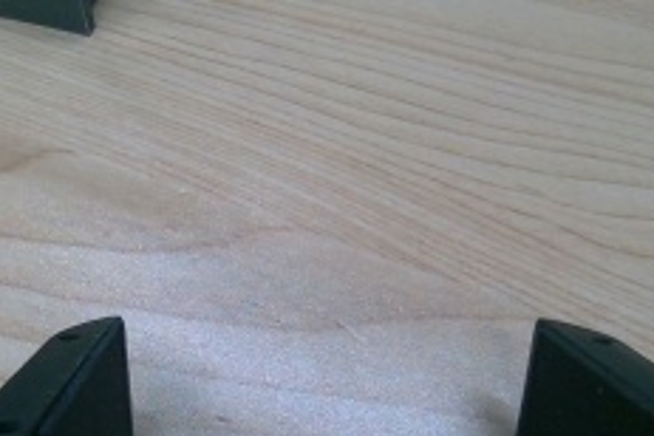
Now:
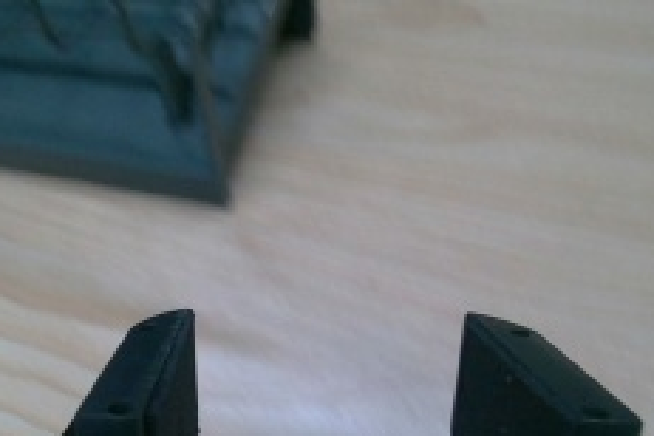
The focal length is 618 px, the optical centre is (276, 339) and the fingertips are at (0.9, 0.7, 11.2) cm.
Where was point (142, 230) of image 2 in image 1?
out of view
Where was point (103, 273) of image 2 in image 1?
out of view
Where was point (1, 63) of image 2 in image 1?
out of view
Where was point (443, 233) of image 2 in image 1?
[347, 72]
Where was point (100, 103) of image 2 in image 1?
out of view
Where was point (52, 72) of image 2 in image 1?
out of view
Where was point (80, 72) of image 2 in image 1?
out of view
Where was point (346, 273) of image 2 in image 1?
[230, 110]
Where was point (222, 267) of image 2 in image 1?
[79, 99]
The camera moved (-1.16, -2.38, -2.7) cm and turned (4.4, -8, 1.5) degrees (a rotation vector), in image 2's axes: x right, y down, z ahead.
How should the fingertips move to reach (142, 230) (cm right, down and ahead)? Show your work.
In image 1: out of view, so can't triangulate
Depth by eye ≈ 19.4 cm
Right of the camera = (x - centre x) · depth / focal length = (142 - 276) · 19.4 / 618 = -4.2 cm
Down from the camera = (y - centre y) · depth / focal length = (230 - 339) · 19.4 / 618 = -3.4 cm
Offset = (right, down, depth) - fingertips = (-4.2, -3.4, 19.4) - (0.9, 0.7, 11.2) = (-5.1, -4.1, 8.2) cm
Between the fingers? no
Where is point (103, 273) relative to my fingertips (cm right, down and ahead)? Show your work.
In image 1: out of view, so can't triangulate
Depth by eye ≈ 18.6 cm
Right of the camera = (x - centre x) · depth / focal length = (103 - 276) · 18.6 / 618 = -5.2 cm
Down from the camera = (y - centre y) · depth / focal length = (273 - 339) · 18.6 / 618 = -2.0 cm
Offset = (right, down, depth) - fingertips = (-5.2, -2.0, 18.6) - (0.9, 0.7, 11.2) = (-6.1, -2.7, 7.4) cm
Between the fingers? no
